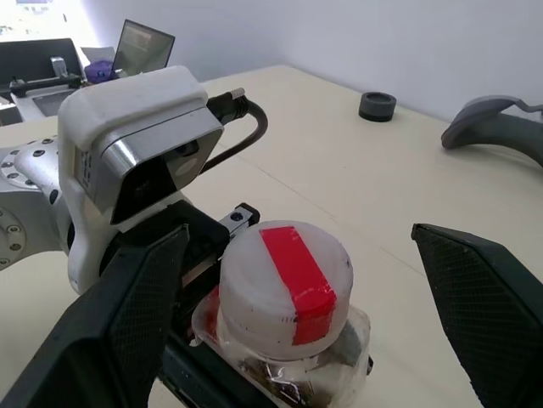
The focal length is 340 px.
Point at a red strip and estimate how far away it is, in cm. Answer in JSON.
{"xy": [311, 293], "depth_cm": 9.4}
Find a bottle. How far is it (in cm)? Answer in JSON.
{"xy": [277, 318], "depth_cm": 9.2}
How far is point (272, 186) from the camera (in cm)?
42.8
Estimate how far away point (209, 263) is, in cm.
14.2
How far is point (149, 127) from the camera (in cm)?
10.2
